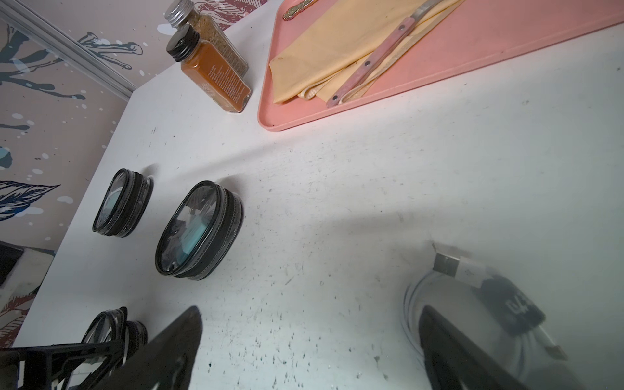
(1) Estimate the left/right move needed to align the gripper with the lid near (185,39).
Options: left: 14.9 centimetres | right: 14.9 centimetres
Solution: left: 14.9 centimetres
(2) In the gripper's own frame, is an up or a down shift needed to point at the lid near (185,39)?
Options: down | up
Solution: up
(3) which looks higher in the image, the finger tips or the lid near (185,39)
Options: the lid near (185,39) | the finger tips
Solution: the lid near (185,39)
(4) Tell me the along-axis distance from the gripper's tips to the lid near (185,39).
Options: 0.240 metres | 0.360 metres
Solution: 0.240 metres
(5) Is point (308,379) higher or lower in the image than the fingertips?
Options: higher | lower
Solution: lower
